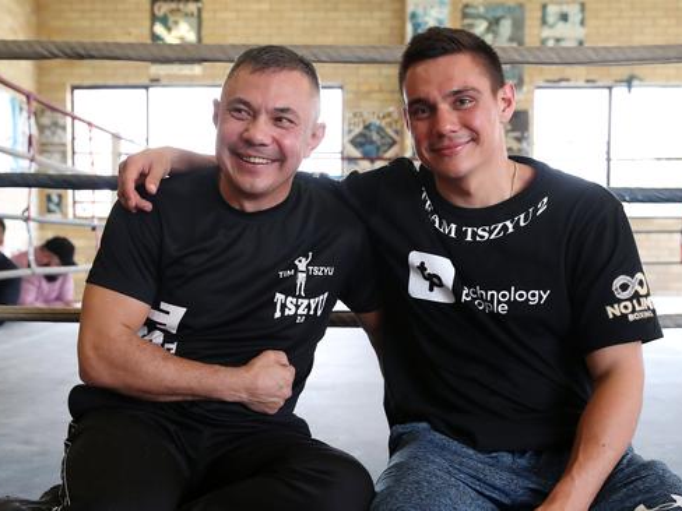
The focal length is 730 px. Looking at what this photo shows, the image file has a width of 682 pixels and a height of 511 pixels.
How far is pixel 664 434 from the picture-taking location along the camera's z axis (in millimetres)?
1919

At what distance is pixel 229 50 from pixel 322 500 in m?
1.02

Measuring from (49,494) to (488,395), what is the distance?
0.73m

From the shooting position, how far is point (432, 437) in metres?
1.21

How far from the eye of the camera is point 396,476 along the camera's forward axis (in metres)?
1.12

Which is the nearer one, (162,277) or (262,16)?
(162,277)

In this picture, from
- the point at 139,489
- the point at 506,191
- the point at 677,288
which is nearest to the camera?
the point at 139,489

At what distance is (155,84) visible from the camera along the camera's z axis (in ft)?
27.8

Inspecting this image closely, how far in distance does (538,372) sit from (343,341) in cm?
249

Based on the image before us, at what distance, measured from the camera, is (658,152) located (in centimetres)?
834

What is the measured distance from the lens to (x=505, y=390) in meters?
1.21

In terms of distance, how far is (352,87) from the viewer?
8356 millimetres

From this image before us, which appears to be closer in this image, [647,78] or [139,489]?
[139,489]

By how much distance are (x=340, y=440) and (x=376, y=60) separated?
93 centimetres

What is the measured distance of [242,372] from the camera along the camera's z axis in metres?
1.17

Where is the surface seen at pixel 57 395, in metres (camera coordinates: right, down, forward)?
(-0.92, 0.46, 2.35)

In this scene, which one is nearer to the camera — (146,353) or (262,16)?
(146,353)

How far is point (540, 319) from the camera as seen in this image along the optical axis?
1201 millimetres

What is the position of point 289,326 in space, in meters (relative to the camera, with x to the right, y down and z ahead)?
(-0.09, 0.12, 1.26)

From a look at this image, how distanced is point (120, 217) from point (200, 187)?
15 cm

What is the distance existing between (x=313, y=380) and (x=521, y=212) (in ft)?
5.10

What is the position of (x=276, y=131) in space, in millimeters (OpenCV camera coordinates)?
(-108, -205, 1209)

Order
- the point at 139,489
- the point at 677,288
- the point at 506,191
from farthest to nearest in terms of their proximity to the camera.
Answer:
the point at 677,288
the point at 506,191
the point at 139,489
